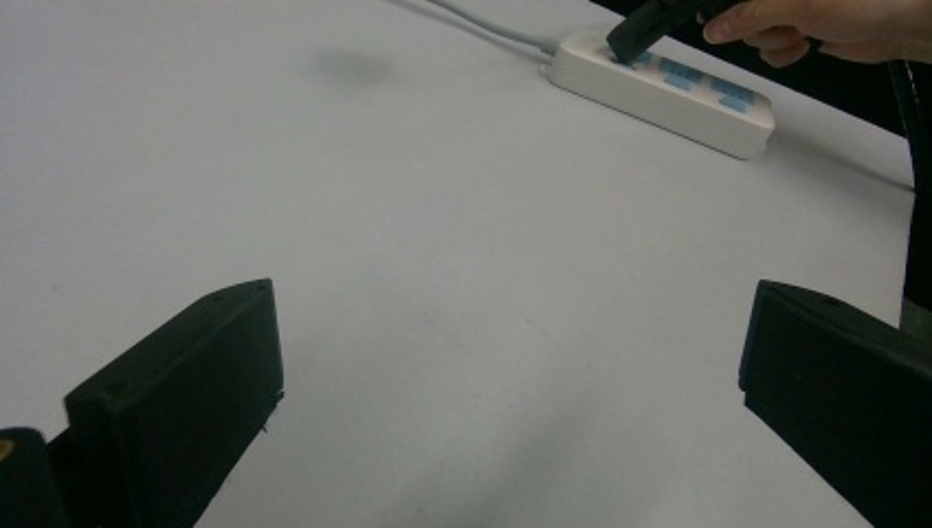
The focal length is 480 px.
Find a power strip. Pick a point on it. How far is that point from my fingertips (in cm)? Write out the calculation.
Where the fingertips would meet: pixel (506, 296), depth ≈ 11.4 cm
Power strip: pixel (697, 104), depth ≈ 34.0 cm
Ahead = object depth - fingertip depth = 34.0 - 11.4 = 22.6 cm
Right of the fingertips ≈ 15.6 cm
Down from the fingertips ≈ -12.2 cm
Total distance = sqrt(ahead^2 + right^2 + down^2) = sqrt(22.6^2 + 15.6^2 + (-12.2)^2) = 30.0 cm
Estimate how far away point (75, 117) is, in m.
0.23
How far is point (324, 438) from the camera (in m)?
0.15
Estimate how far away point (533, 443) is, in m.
0.16
